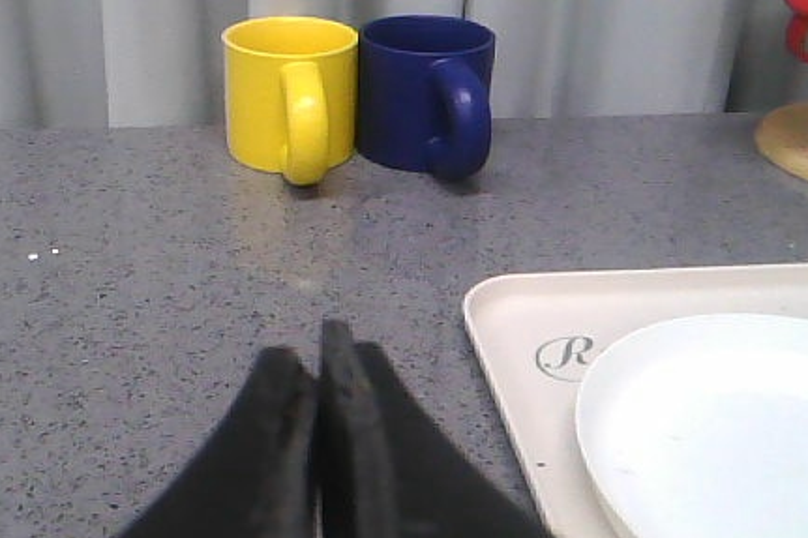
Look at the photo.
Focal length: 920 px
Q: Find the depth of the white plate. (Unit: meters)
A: 0.374
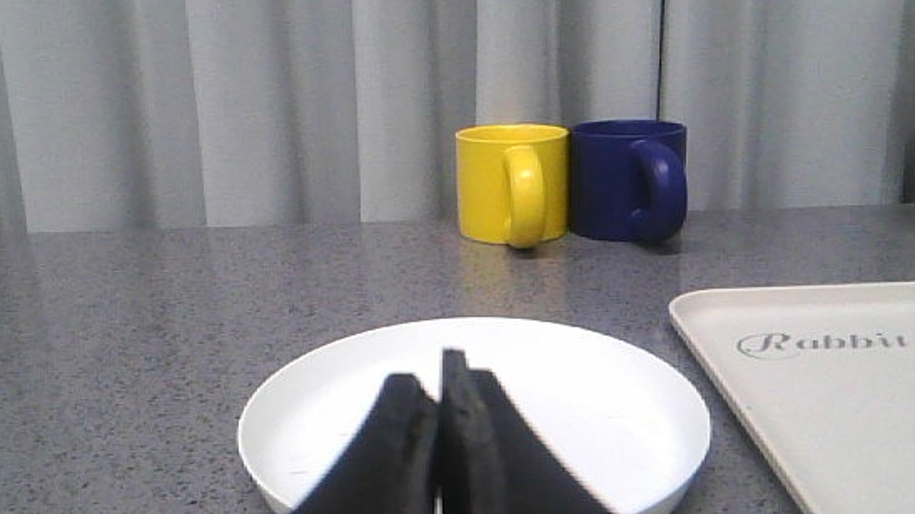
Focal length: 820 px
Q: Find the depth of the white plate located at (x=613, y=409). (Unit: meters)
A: 0.359
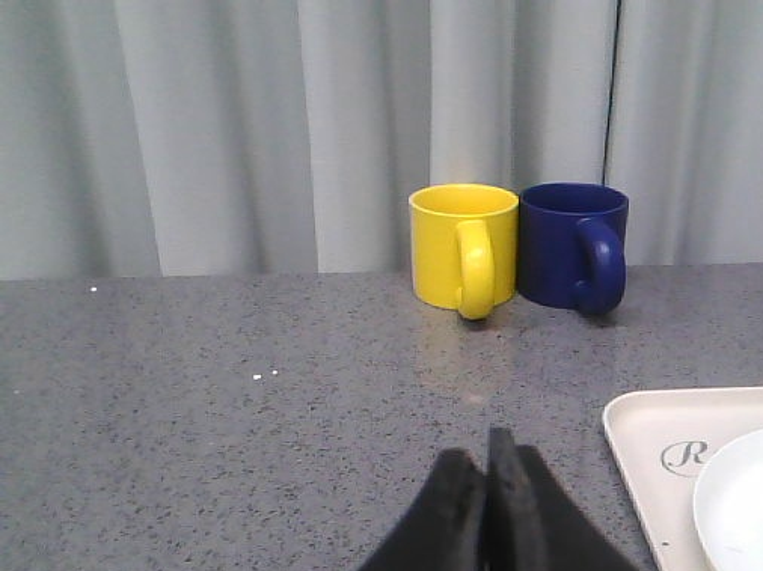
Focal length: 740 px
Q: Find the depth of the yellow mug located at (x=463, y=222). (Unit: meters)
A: 0.564
